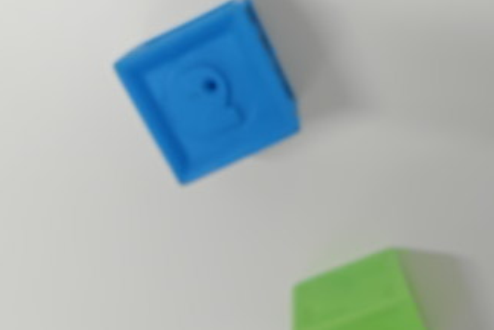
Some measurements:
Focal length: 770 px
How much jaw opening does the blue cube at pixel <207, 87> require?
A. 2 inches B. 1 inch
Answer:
A
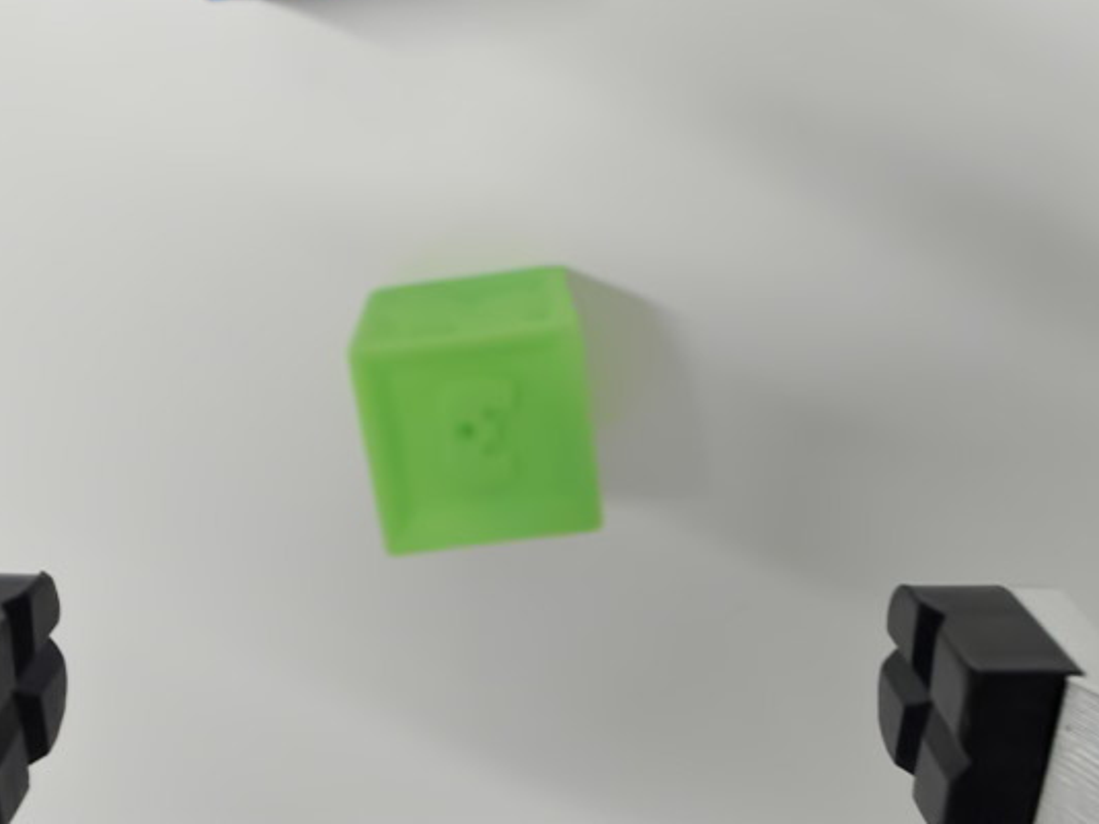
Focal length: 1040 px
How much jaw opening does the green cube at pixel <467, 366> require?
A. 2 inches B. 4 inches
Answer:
A
